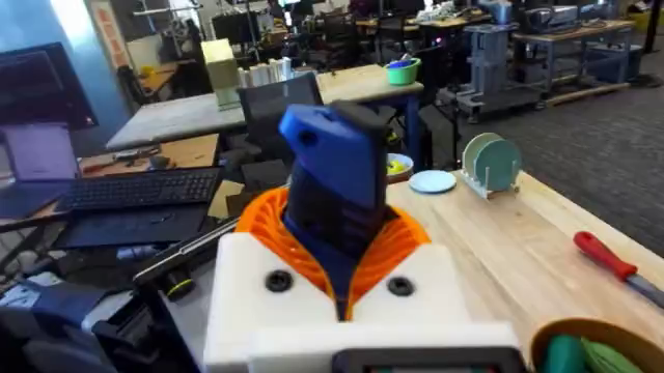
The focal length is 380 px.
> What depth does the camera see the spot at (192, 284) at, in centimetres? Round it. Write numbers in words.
Twenty-eight centimetres.
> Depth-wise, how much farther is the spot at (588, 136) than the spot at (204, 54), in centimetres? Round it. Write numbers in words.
Seventy-nine centimetres.
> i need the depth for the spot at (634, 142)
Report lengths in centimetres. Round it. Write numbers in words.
Three hundred eleven centimetres.
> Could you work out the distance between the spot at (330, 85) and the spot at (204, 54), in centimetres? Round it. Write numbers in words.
Eighty-seven centimetres.
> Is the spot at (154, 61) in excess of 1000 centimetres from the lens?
Nope.
